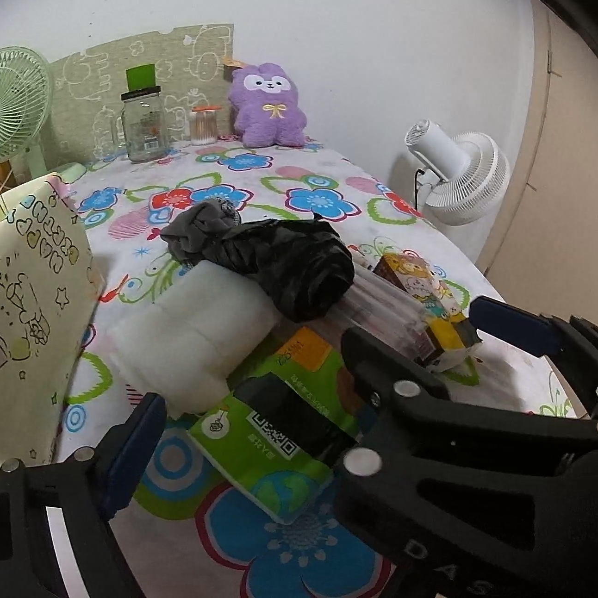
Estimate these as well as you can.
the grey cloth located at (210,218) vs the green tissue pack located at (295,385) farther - The grey cloth
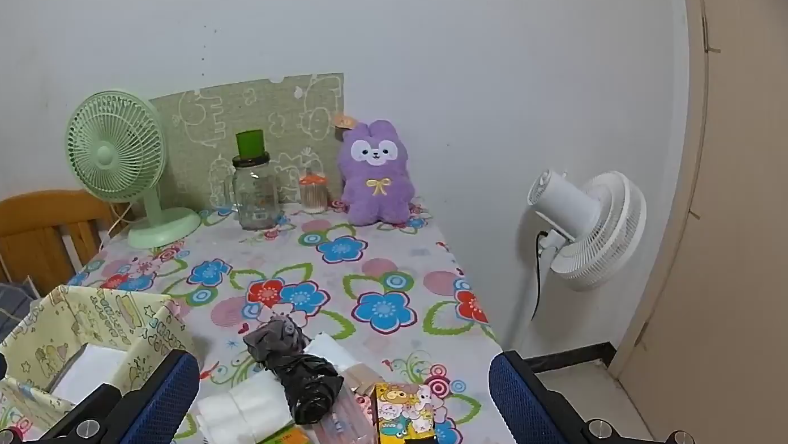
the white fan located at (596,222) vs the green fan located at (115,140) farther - The white fan
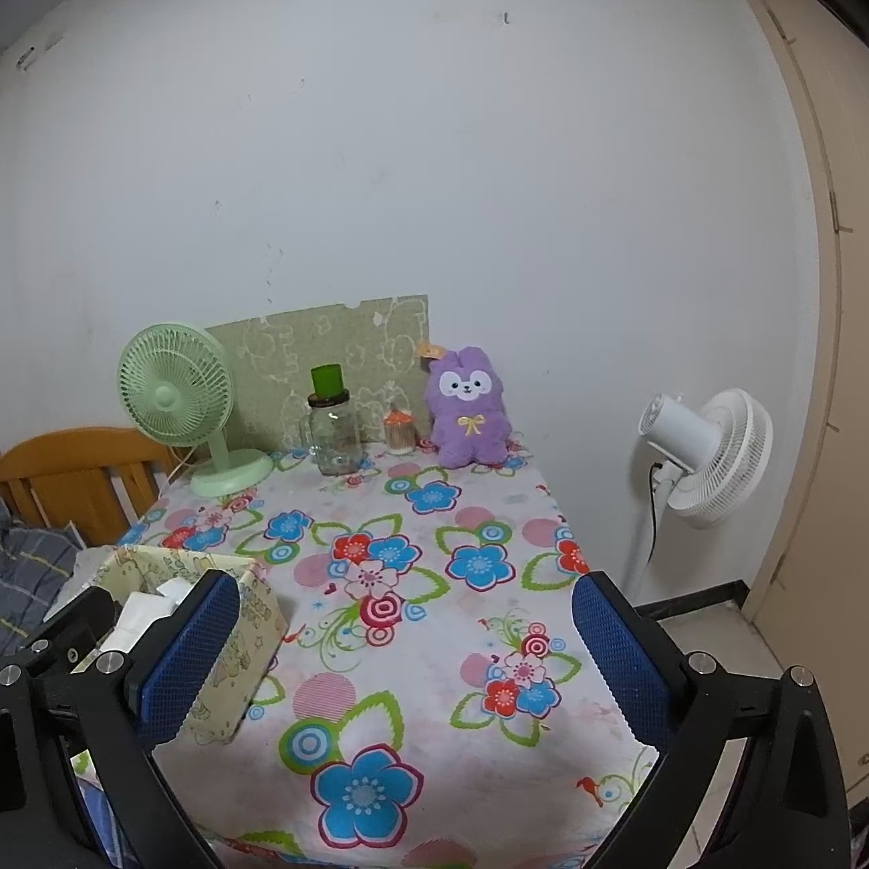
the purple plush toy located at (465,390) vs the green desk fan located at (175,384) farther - The purple plush toy
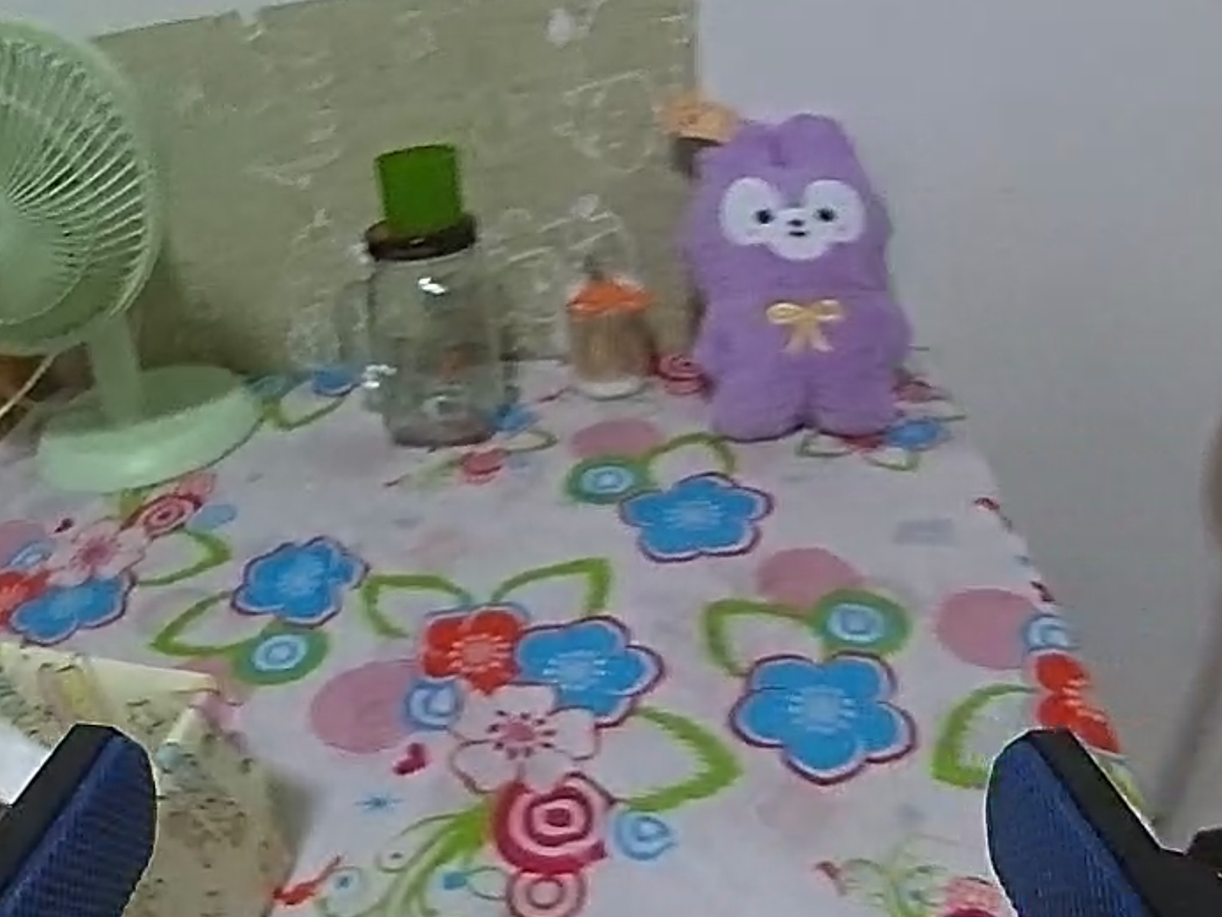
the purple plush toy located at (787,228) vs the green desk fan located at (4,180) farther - The purple plush toy
